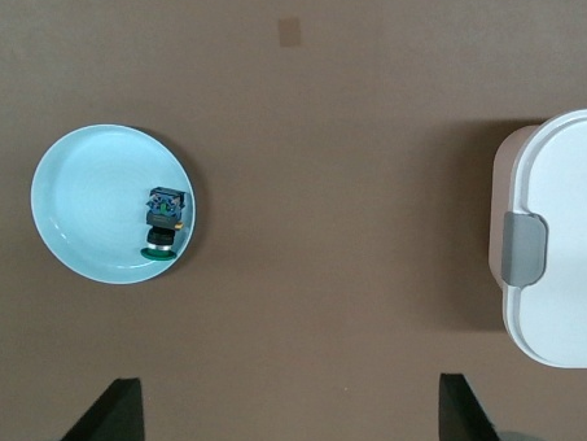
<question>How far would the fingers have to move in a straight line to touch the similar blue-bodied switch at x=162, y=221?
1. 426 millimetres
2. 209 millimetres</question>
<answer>1</answer>
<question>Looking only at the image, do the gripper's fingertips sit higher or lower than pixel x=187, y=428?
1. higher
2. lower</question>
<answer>1</answer>
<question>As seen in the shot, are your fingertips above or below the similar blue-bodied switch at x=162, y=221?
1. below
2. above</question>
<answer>1</answer>
